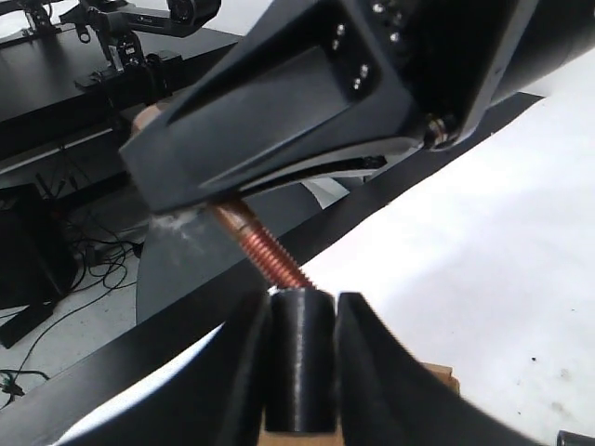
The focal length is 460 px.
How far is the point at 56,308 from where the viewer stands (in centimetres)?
141.2

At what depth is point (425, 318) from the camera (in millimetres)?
391

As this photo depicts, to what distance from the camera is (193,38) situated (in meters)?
1.258

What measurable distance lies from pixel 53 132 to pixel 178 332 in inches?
31.18

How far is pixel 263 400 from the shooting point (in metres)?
0.108

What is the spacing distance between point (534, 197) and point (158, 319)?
16.13 inches

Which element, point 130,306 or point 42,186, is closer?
point 130,306

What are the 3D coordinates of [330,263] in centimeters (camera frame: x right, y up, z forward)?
(3.3, -6.1, 46.2)

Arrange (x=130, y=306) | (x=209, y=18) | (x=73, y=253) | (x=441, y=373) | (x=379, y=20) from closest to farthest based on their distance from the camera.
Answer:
(x=379, y=20)
(x=441, y=373)
(x=209, y=18)
(x=130, y=306)
(x=73, y=253)

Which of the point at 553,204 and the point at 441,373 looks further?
the point at 553,204

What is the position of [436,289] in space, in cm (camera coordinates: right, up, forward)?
(12.5, -7.8, 41.6)

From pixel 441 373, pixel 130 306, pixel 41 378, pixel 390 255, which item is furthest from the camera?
pixel 130 306

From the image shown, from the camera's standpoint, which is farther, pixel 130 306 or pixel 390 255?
pixel 130 306

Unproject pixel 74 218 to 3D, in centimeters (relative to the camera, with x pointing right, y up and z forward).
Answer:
(-83.9, -5.9, 173.9)

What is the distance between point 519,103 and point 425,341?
466 mm

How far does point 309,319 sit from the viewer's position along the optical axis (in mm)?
111

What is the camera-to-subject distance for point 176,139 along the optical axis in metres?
0.115

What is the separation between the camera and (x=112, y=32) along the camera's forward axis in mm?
1000

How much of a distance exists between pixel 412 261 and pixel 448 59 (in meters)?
0.366

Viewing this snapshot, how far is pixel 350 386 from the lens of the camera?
0.095m

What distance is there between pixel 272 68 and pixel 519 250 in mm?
402

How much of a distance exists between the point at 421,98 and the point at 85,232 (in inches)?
68.61

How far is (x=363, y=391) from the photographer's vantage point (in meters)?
0.083
